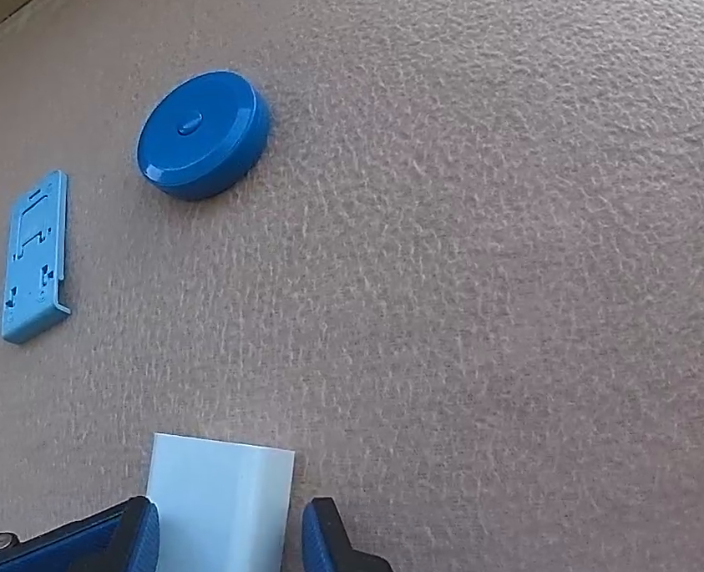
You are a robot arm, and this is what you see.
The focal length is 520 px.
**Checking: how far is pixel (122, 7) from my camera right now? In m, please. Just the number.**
0.247

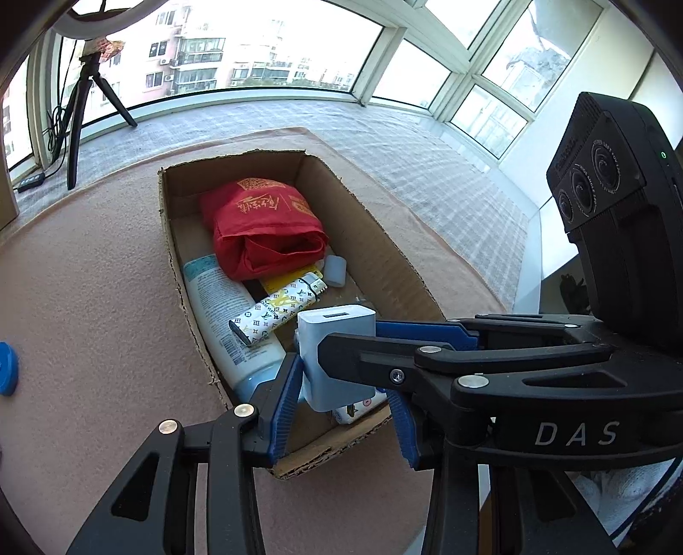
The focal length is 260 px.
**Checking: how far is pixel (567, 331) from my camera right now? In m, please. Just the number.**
0.082

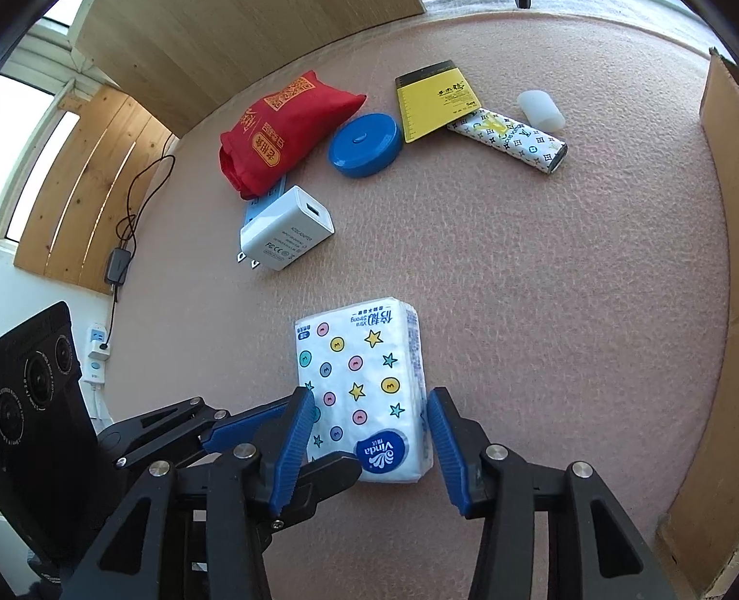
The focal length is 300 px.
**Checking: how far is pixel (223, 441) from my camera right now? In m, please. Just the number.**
0.116

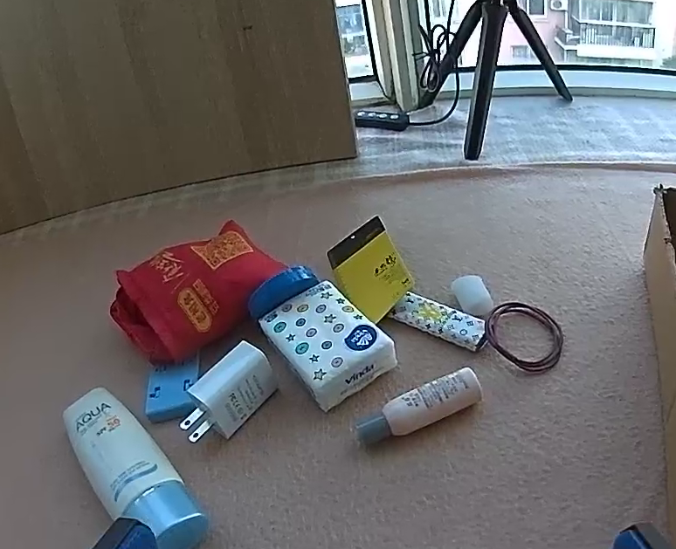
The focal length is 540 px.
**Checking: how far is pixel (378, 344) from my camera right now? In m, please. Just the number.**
0.306

